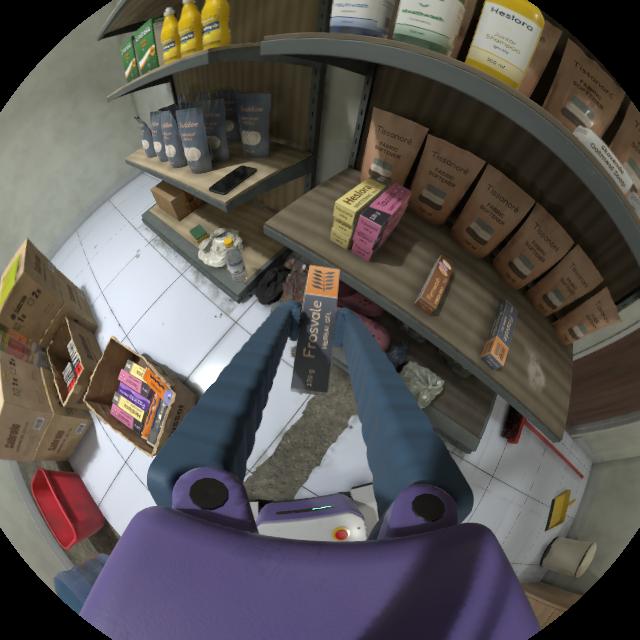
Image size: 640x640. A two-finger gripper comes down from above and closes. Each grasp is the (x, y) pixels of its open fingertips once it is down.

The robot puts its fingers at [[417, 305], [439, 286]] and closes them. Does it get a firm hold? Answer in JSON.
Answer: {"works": false, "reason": "finger_hits_object"}

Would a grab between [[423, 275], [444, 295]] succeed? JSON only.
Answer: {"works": true}

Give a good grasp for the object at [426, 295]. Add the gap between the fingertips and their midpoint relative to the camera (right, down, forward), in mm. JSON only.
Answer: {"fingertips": [[422, 276], [445, 292]], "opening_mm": 60, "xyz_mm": [244, -75, 447]}

